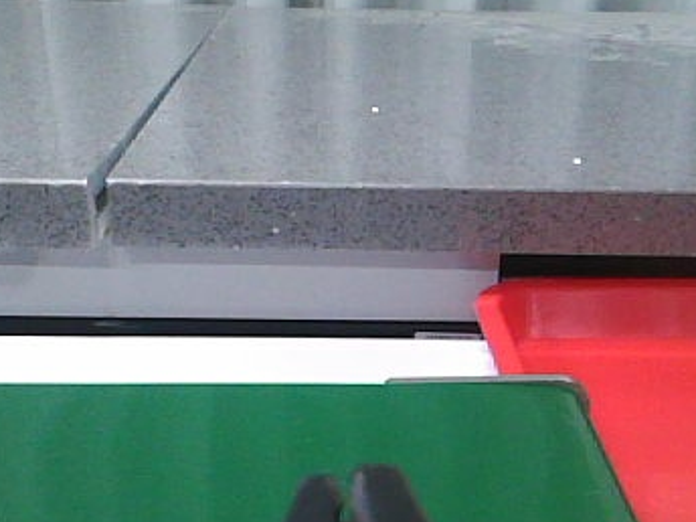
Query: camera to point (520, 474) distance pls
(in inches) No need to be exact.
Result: I'd estimate 13 inches.
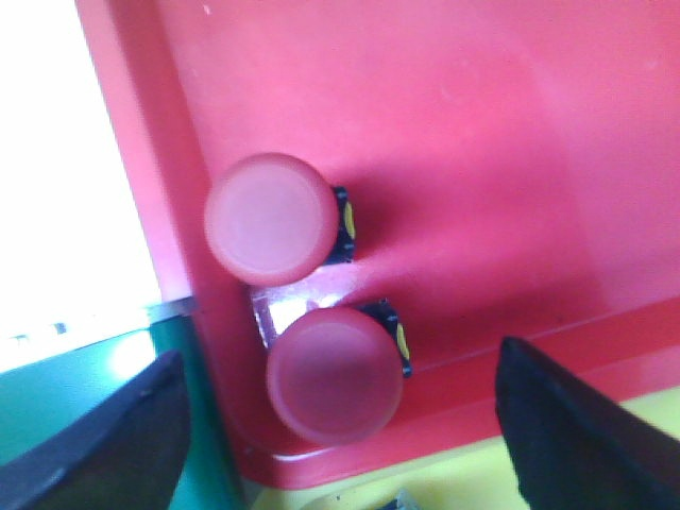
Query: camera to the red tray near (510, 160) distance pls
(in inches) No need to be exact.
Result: I'd estimate 8 inches.
